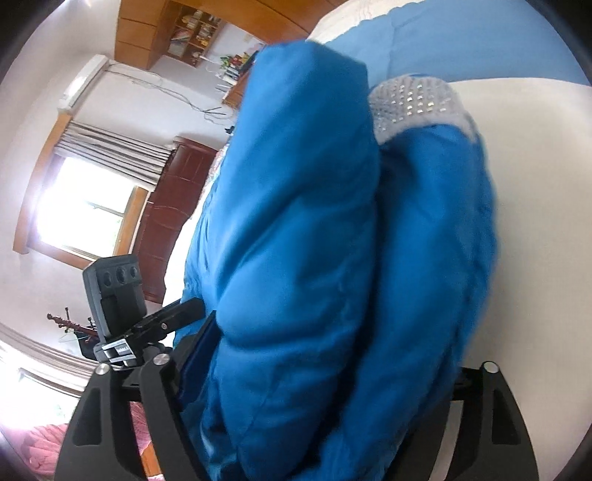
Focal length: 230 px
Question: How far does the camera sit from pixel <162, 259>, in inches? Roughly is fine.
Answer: 83

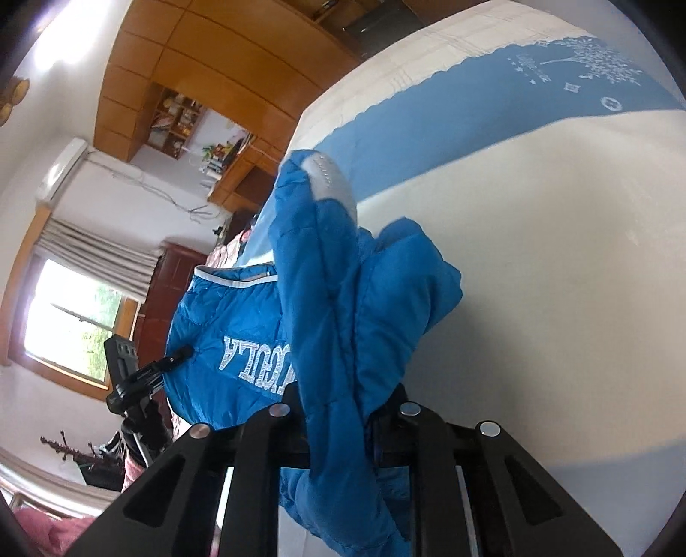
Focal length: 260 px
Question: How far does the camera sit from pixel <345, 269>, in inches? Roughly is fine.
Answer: 4

